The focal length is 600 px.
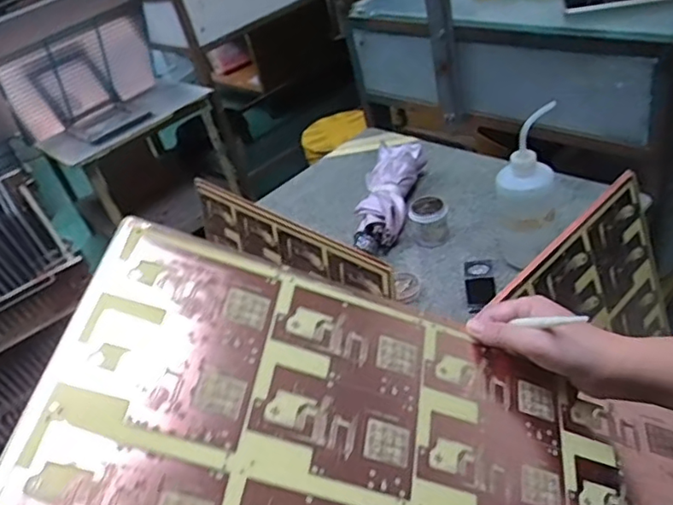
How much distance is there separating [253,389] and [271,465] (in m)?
0.052

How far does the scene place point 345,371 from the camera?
44.4 centimetres

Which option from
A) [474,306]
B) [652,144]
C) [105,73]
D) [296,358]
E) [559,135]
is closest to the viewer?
[296,358]

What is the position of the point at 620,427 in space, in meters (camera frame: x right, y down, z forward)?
(0.237, 0.147, 0.500)

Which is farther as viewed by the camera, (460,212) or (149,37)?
(149,37)

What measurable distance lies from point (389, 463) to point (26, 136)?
1633mm

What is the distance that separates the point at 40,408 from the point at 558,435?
376mm

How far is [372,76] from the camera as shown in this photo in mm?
1244

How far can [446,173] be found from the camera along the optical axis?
1.097 metres

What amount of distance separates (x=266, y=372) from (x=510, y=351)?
0.668ft

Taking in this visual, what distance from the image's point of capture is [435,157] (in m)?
1.129

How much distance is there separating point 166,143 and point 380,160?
161.1cm

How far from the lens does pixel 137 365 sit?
396 mm

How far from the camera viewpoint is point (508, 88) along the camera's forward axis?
42.62 inches

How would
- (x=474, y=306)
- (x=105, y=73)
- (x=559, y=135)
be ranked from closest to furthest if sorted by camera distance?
(x=474, y=306)
(x=559, y=135)
(x=105, y=73)

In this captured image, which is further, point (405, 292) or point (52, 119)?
point (52, 119)

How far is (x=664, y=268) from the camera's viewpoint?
1.241 metres

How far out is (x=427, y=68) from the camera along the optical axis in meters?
1.115

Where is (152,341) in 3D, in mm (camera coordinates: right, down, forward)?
(-126, 61, 410)

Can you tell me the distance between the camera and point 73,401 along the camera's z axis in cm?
37.1

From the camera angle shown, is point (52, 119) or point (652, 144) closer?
point (652, 144)

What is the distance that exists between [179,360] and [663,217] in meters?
1.073

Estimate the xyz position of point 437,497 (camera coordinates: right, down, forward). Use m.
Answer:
(0.070, 0.169, 0.412)
